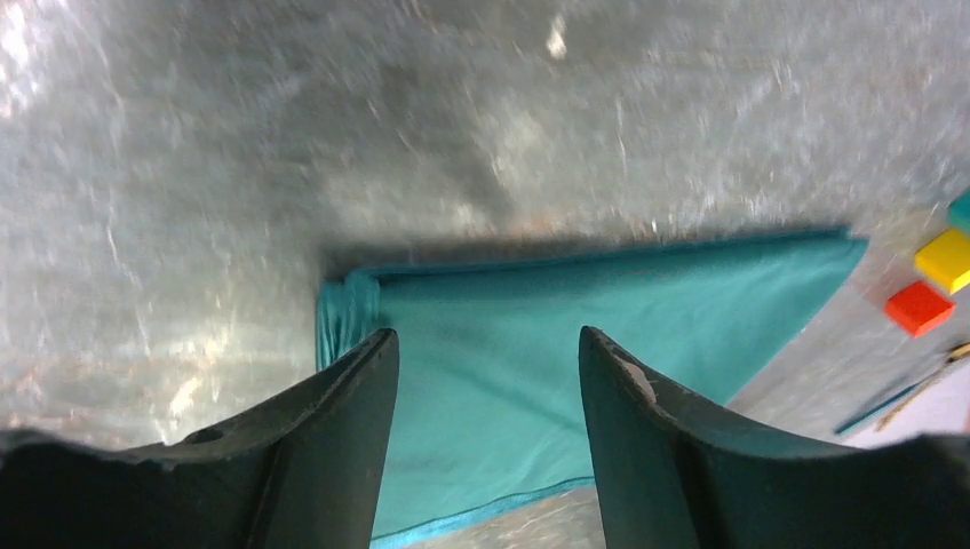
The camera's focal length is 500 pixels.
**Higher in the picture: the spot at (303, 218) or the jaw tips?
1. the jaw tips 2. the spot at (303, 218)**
2.

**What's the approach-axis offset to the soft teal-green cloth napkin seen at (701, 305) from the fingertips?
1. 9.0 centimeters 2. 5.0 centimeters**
2.

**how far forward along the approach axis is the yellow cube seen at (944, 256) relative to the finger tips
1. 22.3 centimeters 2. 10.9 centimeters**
2.

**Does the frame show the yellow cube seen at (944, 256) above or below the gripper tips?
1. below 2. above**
2.

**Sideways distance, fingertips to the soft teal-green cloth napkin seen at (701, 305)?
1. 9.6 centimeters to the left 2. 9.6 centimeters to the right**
2.

